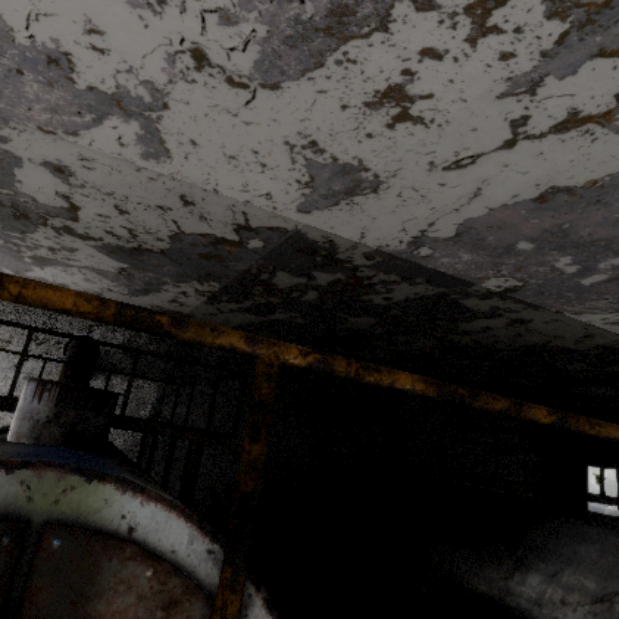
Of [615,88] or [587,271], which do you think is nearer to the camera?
[615,88]

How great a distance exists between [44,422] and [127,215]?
14.6 feet

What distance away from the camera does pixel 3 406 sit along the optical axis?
14.6ft

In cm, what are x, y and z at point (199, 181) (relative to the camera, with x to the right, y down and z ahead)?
(-139, -161, 574)

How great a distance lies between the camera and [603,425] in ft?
12.4

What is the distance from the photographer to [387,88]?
3859mm

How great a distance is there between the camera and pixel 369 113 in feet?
13.7

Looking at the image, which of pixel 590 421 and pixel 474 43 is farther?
pixel 590 421

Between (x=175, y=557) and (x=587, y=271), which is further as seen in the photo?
(x=587, y=271)

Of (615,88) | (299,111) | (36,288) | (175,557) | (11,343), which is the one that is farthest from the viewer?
(11,343)

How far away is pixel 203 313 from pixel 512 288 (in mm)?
7837

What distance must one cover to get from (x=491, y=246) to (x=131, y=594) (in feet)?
18.6

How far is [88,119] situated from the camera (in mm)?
4772

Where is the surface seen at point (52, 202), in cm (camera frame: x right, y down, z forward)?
(-396, -166, 692)

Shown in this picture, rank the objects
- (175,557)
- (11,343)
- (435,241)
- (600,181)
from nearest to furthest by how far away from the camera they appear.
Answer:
1. (175,557)
2. (600,181)
3. (435,241)
4. (11,343)

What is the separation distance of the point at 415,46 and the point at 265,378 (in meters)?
2.66

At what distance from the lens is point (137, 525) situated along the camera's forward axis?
254cm

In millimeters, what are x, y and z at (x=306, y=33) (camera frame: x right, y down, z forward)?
(-30, -2063, 3404)

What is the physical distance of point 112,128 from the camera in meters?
4.87

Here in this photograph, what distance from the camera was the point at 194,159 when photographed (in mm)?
5260

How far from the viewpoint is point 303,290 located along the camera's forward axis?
9.39m

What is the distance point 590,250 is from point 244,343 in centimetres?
540

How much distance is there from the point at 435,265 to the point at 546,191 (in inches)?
94.2
